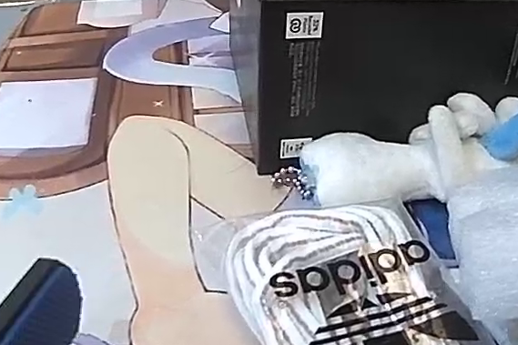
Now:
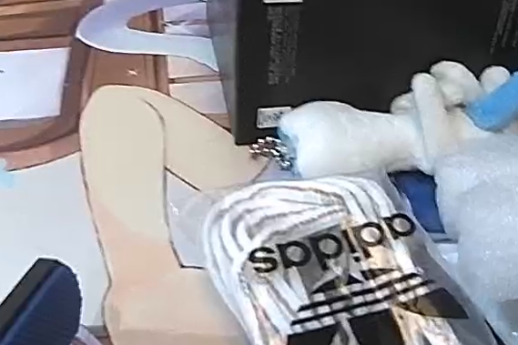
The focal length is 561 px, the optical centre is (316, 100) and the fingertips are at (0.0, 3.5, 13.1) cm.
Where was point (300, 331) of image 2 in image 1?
out of view
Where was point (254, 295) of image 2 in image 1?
[275, 318]
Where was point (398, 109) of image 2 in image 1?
[415, 140]
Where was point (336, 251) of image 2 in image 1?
[353, 277]
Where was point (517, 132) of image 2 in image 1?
out of view
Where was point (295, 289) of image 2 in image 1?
[314, 312]
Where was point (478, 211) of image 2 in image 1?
[474, 233]
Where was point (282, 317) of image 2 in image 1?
[301, 338]
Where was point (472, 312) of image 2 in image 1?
[482, 334]
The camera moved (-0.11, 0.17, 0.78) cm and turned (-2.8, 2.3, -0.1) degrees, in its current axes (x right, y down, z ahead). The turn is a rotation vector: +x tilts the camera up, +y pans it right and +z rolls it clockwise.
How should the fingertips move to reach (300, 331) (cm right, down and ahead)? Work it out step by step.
In image 1: out of view, so can't triangulate
Depth by eye ≈ 12.1 cm
Right of the camera ≈ -0.4 cm
Down from the camera ≈ 5.3 cm
From the fingertips = (right, down, depth) - fingertips = (-0.4, 5.3, 12.1) - (0.0, 3.5, 13.1) = (-0.4, 1.8, -1.0) cm
Between the fingers? maybe
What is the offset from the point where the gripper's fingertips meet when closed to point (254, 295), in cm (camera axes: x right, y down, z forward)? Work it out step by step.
In image 1: (275, 318)
Lens distortion: too large to triangulate
Depth by eye ≈ 12.9 cm
Right of the camera ≈ -1.5 cm
Down from the camera ≈ 4.7 cm
From the fingertips = (right, down, depth) - fingertips = (-1.5, 4.7, 12.9) - (0.0, 3.5, 13.1) = (-1.5, 1.2, -0.2) cm
Between the fingers? maybe
